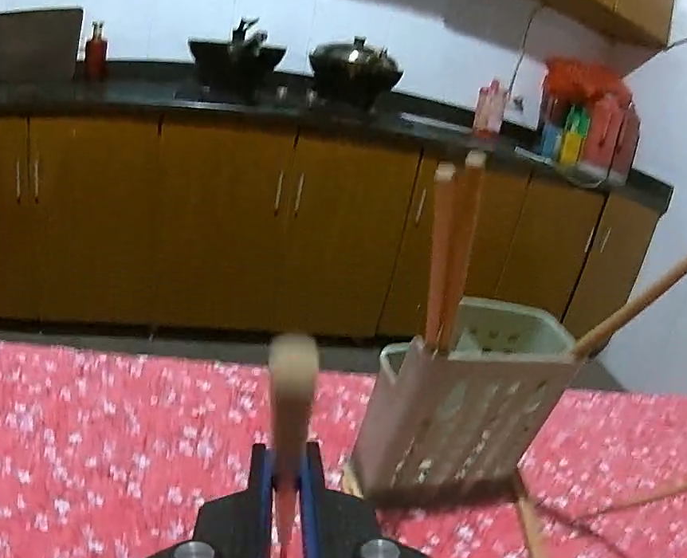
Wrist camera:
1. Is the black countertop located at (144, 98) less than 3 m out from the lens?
yes
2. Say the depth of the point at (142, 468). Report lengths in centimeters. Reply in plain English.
The depth of the point at (142, 468) is 30.5 cm.
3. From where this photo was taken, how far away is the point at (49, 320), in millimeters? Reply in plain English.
Along the camera's viewing axis, the point at (49, 320) is 1358 mm out.
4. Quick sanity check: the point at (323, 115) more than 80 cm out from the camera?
yes
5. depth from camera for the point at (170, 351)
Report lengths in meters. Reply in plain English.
The z-distance from the camera to the point at (170, 351) is 1.455 m.
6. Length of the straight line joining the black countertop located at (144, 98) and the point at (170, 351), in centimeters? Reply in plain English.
The segment joining the black countertop located at (144, 98) and the point at (170, 351) has a length of 77.6 cm.
